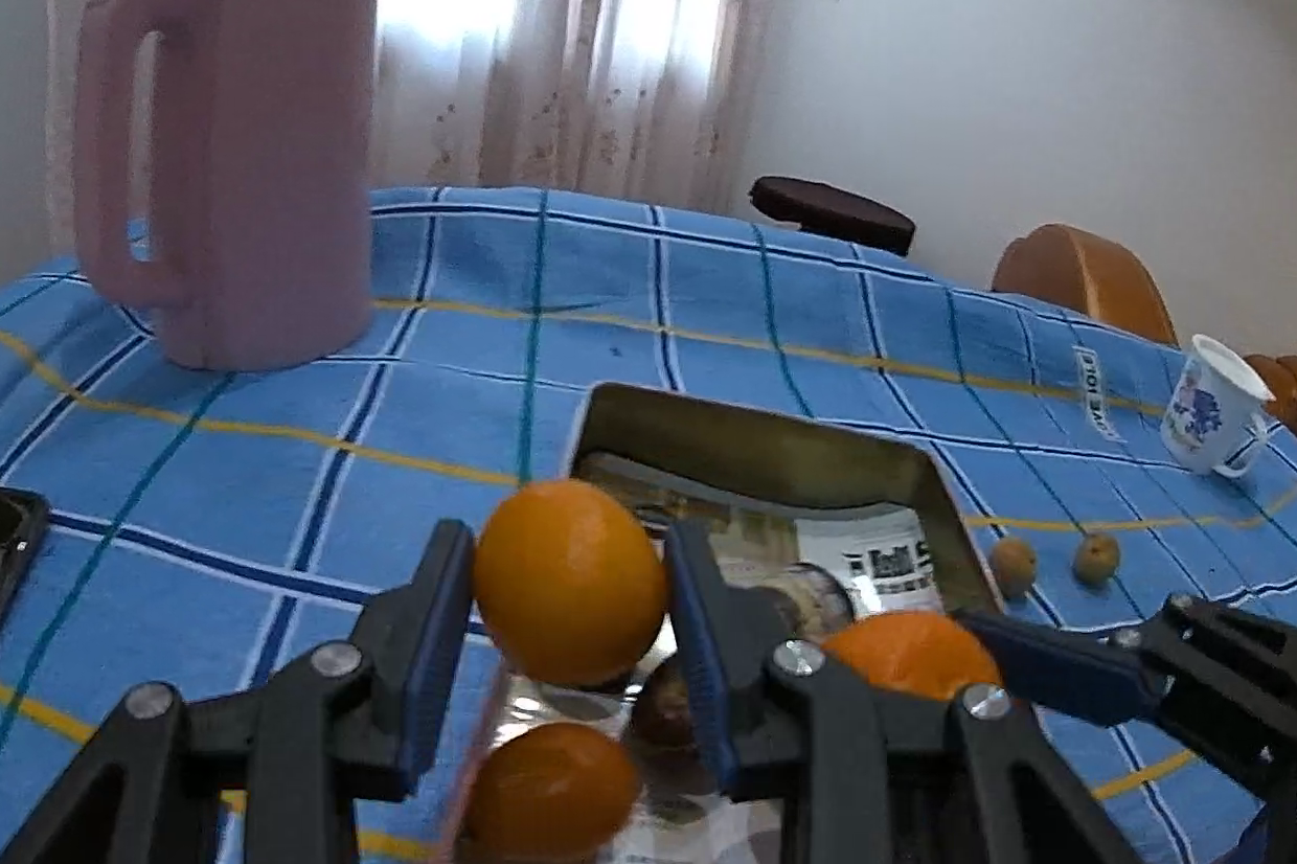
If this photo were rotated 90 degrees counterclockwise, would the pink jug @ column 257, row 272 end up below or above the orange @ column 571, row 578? Below.
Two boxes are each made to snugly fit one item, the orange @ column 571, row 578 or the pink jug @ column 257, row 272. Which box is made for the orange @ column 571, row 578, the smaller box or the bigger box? The smaller box.
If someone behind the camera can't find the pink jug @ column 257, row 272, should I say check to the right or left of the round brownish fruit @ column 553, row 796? Left.
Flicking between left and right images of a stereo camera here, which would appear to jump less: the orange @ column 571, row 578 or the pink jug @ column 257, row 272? The pink jug.
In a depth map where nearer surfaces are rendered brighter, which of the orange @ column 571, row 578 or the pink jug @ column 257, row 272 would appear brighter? The orange.
